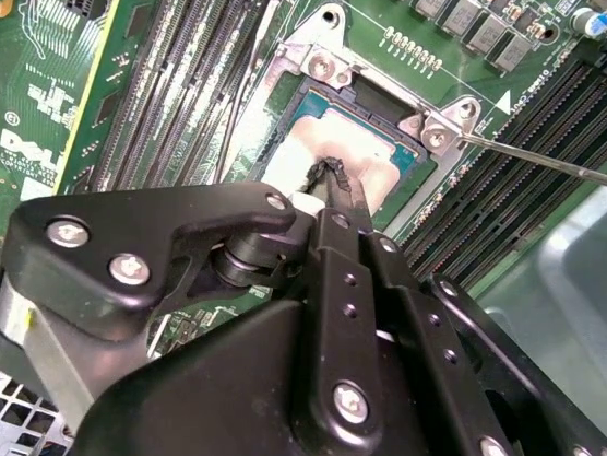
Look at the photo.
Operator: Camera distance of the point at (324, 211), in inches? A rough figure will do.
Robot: about 5 inches
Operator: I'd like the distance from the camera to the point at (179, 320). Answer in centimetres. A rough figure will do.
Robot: about 21 centimetres
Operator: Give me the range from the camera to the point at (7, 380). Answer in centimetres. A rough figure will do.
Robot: about 25 centimetres
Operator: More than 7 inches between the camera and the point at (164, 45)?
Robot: no
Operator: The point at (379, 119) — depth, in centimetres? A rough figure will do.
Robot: about 15 centimetres
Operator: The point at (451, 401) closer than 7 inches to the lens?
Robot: yes
